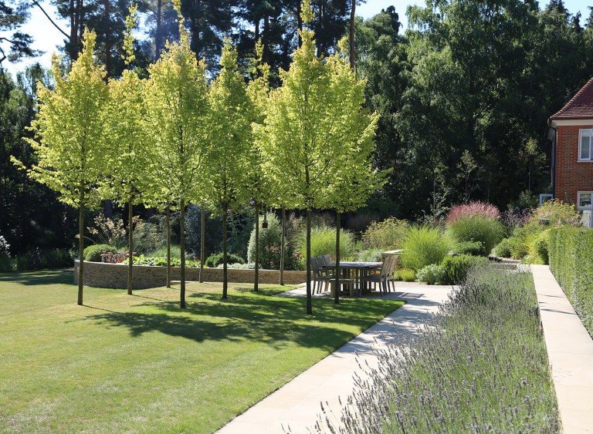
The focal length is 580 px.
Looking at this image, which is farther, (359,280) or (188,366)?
(359,280)

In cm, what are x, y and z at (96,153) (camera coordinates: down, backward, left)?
(-143, -1287, 446)

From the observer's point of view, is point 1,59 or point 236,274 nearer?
point 236,274

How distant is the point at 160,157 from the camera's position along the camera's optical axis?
12562 millimetres

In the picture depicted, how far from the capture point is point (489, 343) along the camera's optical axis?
582 cm

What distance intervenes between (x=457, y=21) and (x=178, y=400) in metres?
33.0

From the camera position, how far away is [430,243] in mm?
17969

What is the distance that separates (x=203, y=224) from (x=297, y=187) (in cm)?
649

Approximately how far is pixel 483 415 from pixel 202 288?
45.1 ft

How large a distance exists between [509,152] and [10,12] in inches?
1163

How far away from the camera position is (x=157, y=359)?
27.1ft

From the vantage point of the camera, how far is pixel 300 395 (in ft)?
21.3

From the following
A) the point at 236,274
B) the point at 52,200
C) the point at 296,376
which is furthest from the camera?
the point at 52,200

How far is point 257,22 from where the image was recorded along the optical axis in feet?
114

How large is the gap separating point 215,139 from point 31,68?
32.3 m

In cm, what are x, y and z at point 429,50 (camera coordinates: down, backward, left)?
(-1014, -3509, -809)

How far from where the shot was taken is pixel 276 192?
14.4 m

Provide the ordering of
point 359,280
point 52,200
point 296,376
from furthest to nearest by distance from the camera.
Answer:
point 52,200, point 359,280, point 296,376

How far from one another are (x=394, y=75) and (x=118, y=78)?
16791mm

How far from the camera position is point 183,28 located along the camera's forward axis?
13.3 metres

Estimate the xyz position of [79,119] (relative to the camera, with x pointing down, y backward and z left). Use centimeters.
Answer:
(-216, -1273, 477)

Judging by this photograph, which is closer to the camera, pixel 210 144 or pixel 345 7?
pixel 210 144

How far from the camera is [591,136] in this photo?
991 inches
